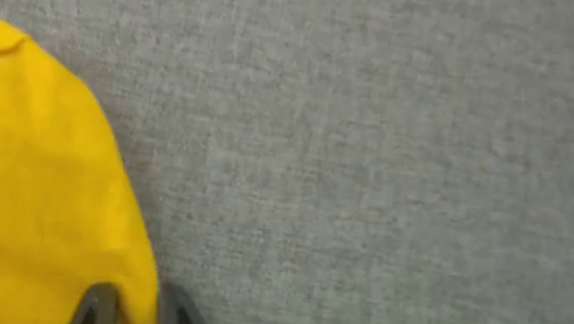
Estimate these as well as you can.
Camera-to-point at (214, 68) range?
12.2 cm or so.
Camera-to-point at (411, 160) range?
12.3 cm or so.
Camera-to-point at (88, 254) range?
9.2 cm or so.
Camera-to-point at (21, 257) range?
9.0 cm or so.
